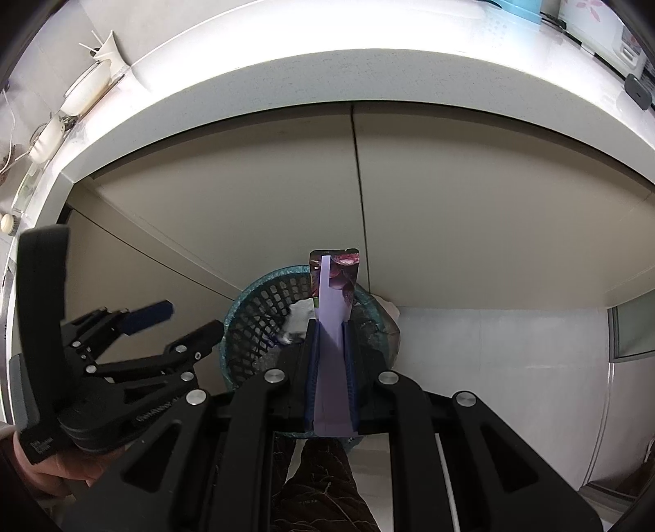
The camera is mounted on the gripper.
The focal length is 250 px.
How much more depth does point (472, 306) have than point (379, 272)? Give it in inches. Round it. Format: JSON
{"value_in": 7}

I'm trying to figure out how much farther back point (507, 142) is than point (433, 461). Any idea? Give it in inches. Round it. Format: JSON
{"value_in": 4}

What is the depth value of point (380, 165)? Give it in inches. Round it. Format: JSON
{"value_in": 8}

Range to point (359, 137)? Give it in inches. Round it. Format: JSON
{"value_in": 7}

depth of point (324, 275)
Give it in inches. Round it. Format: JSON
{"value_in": 5}

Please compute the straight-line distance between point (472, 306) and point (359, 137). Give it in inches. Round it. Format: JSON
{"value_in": 26}

